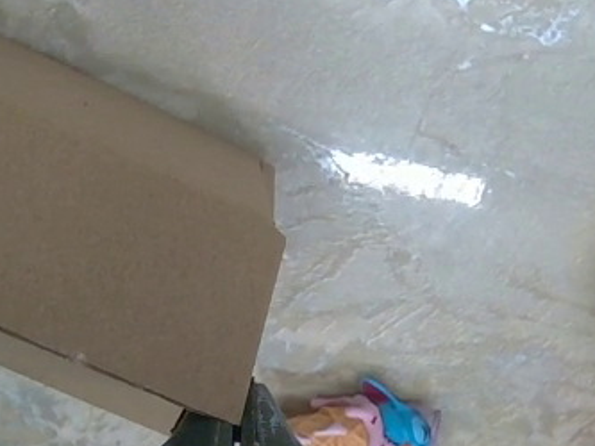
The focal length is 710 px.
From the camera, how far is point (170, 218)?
0.464ft

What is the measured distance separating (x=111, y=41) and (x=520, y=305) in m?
0.178

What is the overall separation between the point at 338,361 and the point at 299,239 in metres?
0.056

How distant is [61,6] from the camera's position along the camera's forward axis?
0.225 m

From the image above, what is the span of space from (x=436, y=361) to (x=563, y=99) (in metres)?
0.108

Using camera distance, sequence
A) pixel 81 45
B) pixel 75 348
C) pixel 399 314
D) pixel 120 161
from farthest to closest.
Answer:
pixel 399 314
pixel 81 45
pixel 120 161
pixel 75 348

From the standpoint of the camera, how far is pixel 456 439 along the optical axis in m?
0.300

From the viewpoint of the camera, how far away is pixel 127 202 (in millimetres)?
139

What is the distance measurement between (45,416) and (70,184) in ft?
0.595

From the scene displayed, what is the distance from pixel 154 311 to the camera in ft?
0.420

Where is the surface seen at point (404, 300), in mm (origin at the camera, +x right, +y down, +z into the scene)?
(41, 30, 272)

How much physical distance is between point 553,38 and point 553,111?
2.4 centimetres

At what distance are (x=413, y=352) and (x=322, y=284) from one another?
0.049 metres

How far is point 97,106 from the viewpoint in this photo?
18.6cm

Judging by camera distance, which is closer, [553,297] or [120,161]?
[120,161]

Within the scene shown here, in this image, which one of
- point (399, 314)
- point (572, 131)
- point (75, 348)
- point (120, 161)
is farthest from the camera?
point (399, 314)

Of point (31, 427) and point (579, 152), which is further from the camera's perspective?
point (31, 427)

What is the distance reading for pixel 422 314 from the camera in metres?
0.275

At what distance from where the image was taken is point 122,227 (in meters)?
0.135

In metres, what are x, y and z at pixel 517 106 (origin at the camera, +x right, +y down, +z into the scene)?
(0.073, -0.038, 0.247)

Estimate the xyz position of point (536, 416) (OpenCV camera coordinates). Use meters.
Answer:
(0.101, 0.082, 0.297)

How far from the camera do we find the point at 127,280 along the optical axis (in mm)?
129

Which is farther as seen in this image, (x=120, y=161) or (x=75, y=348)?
(x=120, y=161)
